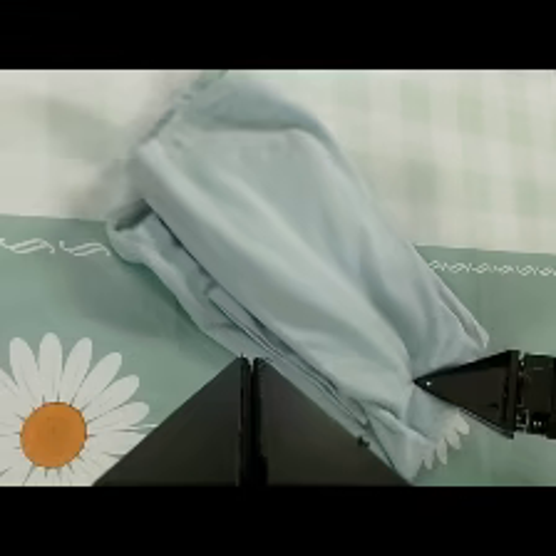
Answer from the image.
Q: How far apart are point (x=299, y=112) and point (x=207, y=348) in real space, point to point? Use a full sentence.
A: Measured in 3D, the distance from point (x=299, y=112) to point (x=207, y=348) is 0.195 meters.
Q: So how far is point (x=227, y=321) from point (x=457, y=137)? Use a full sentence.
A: Measured in 3D, the distance from point (x=227, y=321) to point (x=457, y=137) is 0.322 meters.
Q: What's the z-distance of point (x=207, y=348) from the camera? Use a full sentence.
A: Relative to the camera, point (x=207, y=348) sits at a depth of 0.414 meters.
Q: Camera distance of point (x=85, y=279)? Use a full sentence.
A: From the viewpoint of this photo, point (x=85, y=279) is 0.375 meters away.
